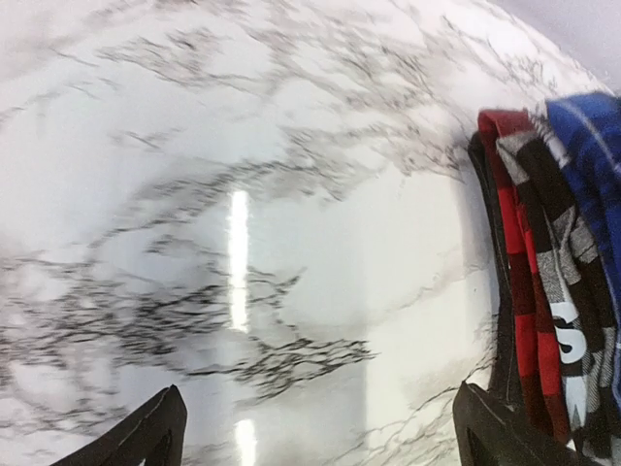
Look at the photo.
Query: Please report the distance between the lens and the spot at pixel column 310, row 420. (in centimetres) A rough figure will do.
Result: 14
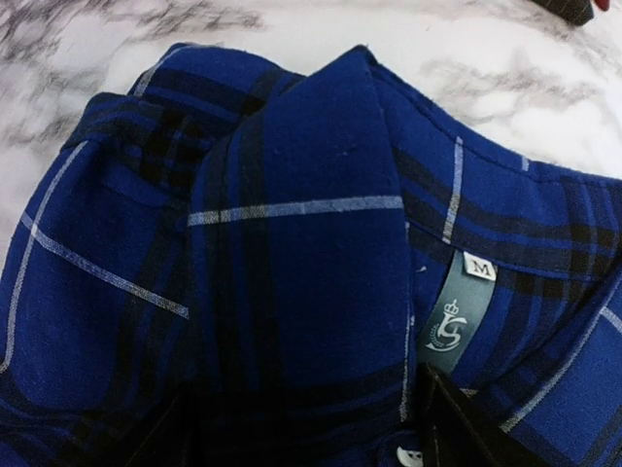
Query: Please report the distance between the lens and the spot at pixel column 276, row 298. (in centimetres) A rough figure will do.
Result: 8
